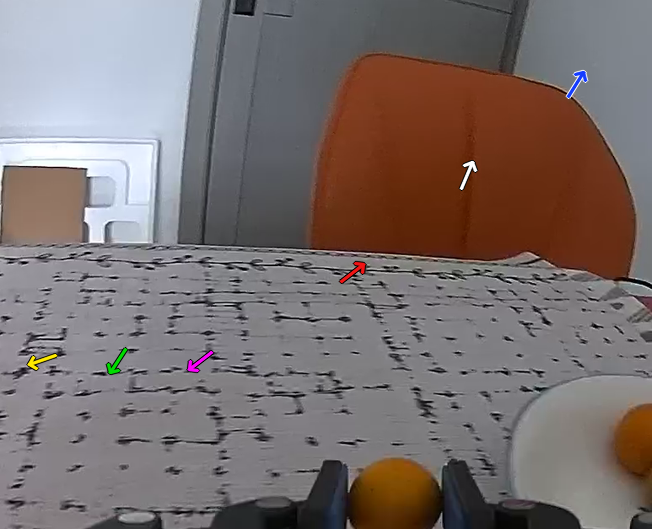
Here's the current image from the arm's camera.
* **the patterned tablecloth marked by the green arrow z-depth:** 12.6 inches.
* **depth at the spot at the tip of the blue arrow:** 54.8 inches.
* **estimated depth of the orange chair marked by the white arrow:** 32.1 inches.
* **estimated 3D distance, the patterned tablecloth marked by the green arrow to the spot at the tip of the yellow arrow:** 1.9 inches.
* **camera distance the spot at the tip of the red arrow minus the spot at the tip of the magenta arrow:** 6.9 inches.
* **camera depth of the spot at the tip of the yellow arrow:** 12.5 inches.
